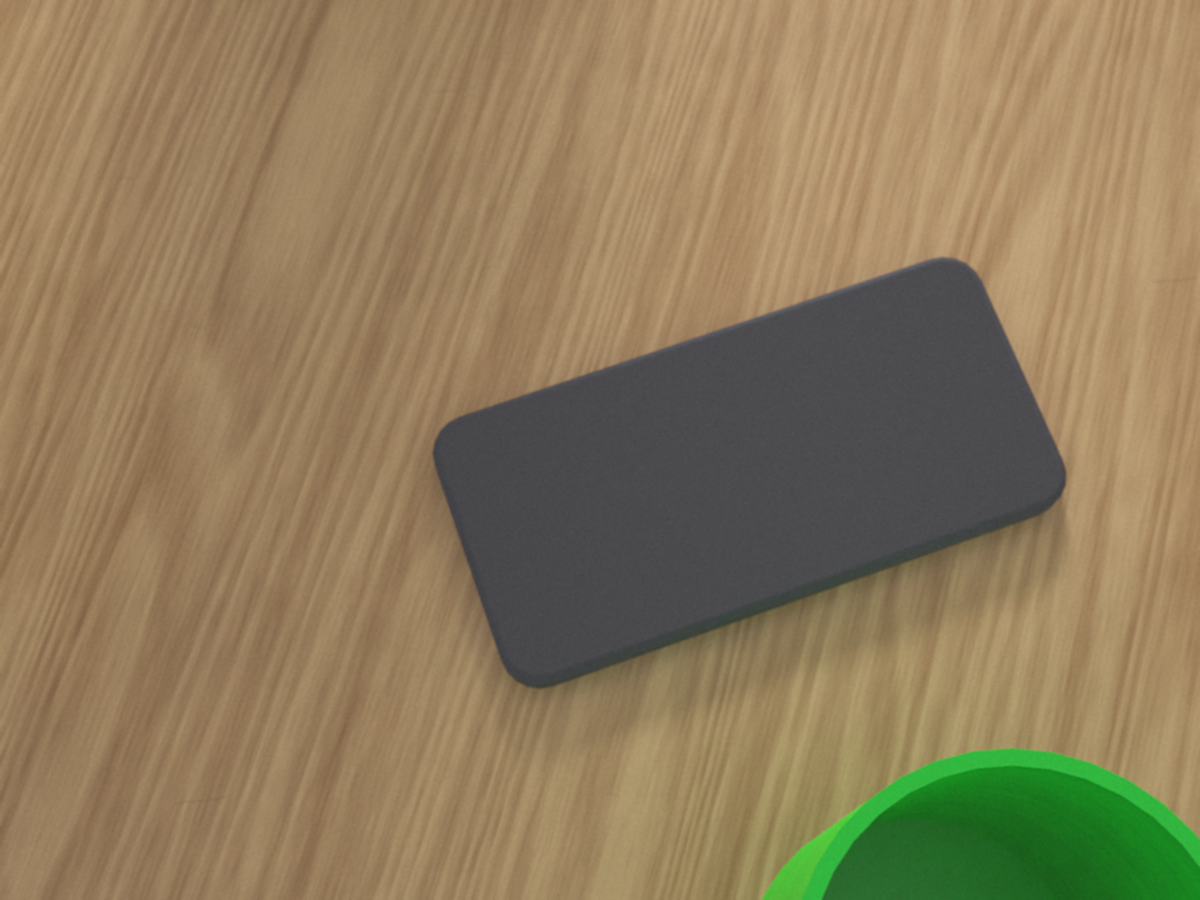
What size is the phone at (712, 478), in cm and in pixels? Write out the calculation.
True size ≈ 14.2 cm
Endpoints: (468, 564), (1021, 370)
Size in pixels = √((1021 − 468)² + (564 − 370)²) = 586 px
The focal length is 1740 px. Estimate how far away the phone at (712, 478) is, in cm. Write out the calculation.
Distance = focal length × true size ÷ size in pixels = 1740 × 14.2 ÷ 586 = 42.2 cm
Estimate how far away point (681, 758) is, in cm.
40.6
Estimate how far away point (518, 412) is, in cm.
42.2
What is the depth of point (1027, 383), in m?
0.426
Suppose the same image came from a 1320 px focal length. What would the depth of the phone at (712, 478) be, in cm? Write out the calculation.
Distance = focal length × true size ÷ size in pixels = 1320 × 14.2 ÷ 586 = 32.0 cm
